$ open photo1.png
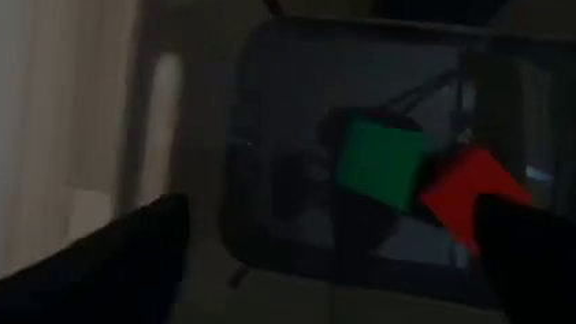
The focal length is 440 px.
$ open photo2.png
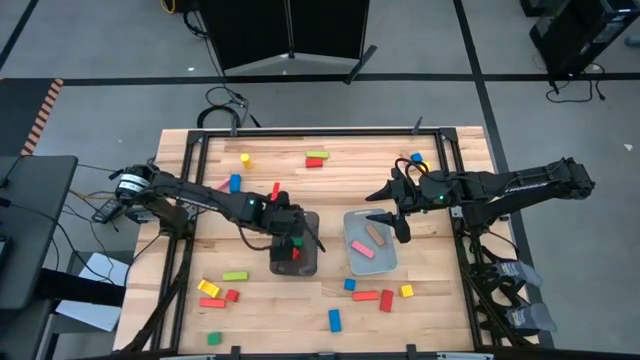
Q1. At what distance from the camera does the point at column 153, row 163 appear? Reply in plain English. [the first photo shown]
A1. Around 156 millimeters.

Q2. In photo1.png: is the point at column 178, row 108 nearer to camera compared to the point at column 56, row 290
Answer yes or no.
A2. no

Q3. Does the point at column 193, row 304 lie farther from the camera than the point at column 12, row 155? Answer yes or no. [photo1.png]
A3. no

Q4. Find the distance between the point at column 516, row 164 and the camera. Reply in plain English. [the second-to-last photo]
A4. Approximately 192 millimeters.

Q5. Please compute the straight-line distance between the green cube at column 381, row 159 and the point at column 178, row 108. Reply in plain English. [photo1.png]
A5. My estimate is 82 millimeters.

